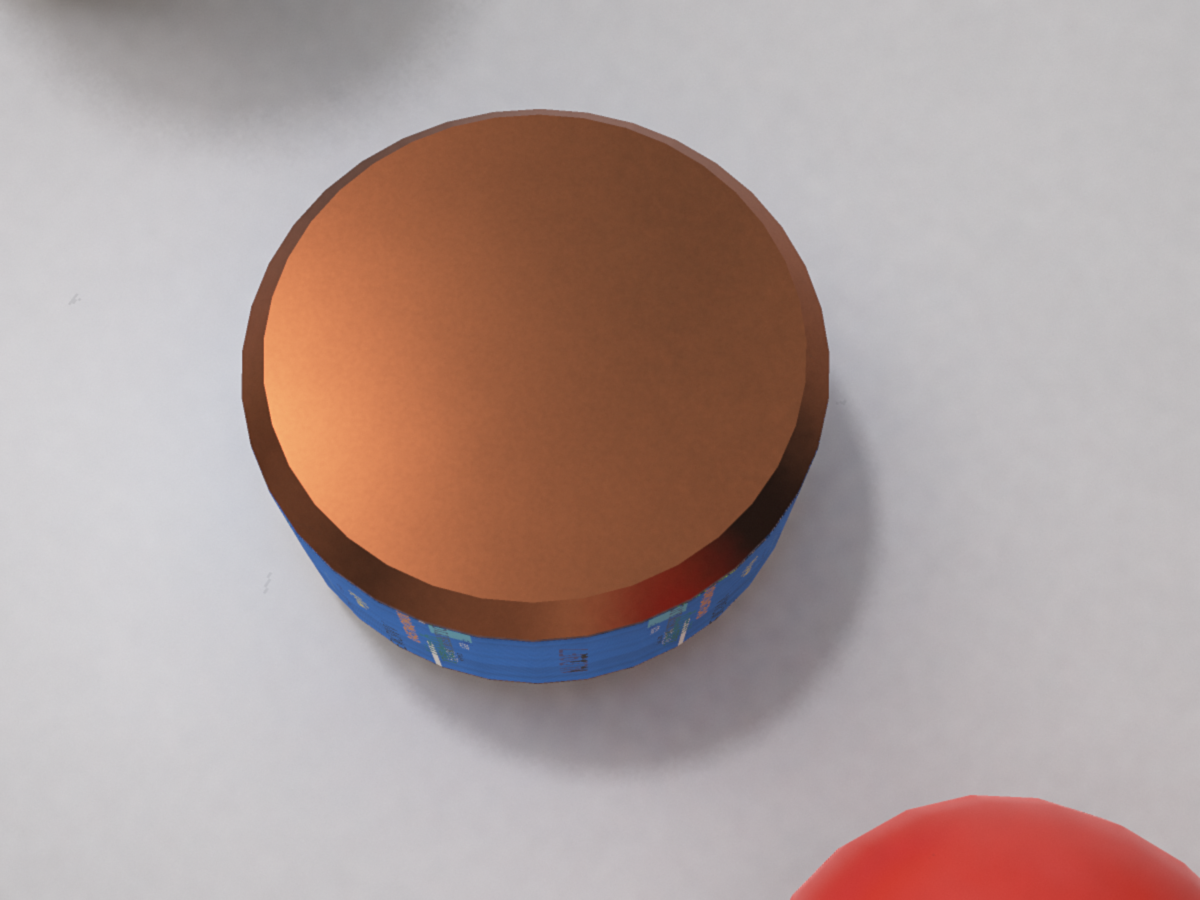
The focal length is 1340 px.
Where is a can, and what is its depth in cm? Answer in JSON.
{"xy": [536, 391], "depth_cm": 18.8}
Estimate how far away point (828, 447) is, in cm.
22.3
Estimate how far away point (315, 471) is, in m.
0.183
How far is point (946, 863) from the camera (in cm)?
15.0
